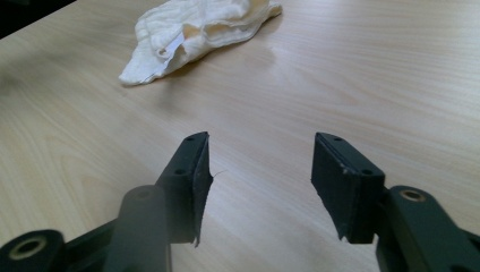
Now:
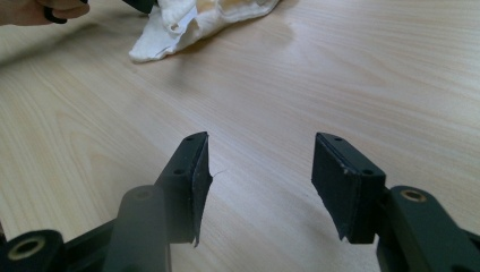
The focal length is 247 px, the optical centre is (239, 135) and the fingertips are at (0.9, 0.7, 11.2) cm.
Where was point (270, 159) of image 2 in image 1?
[254, 176]
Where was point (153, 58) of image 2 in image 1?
[142, 82]
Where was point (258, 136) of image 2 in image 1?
[243, 154]
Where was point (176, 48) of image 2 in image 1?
[164, 72]
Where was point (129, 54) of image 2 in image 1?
[118, 78]
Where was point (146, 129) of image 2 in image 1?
[136, 151]
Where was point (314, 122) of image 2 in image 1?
[295, 140]
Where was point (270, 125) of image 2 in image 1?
[254, 143]
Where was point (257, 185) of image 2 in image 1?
[243, 201]
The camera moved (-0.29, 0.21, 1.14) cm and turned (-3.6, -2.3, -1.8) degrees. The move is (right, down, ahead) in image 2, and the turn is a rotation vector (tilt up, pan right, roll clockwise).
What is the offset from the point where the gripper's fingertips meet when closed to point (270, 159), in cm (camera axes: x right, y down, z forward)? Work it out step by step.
Match in image 1: (254, 176)
Lens distortion: small
Corrected for the turn = (254, 176) rotated by (3.6, 2.3, 1.8) degrees = (263, 161)
Shift in x = 263 − 270 = -7 px, too small to triangulate
Estimated depth ≈ 15.4 cm
Right of the camera = (x − centre x) × depth / focal length = (270 − 239) × 15.4 / 247 = 1.9 cm
Down from the camera = (y − centre y) × depth / focal length = (159 − 135) × 15.4 / 247 = 1.5 cm
From the fingertips = (right, down, depth) − fingertips = (1.9, 1.5, 15.4) − (0.9, 0.7, 11.2) = (1.0, 0.8, 4.2) cm
Would closing now pinch that exact spot? no
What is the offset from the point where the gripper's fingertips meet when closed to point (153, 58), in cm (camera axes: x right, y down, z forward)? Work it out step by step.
Match in image 1: (142, 82)
Lens distortion: small
Corrected for the turn = (142, 82) rotated by (3.6, 2.3, 1.8) degrees = (154, 64)
Shift in y = 64 − 58 = 6 px, too small to triangulate
Estimated depth ≈ 24.8 cm
Right of the camera = (x − centre x) × depth / focal length = (153 − 239) × 24.8 / 247 = -8.6 cm
Down from the camera = (y − centre y) × depth / focal length = (58 − 135) × 24.8 / 247 = -7.7 cm
From the fingertips = (right, down, depth) − fingertips = (-8.6, -7.7, 24.8) − (0.9, 0.7, 11.2) = (-9.5, -8.4, 13.6) cm
Would closing now pinch that exact spot? no
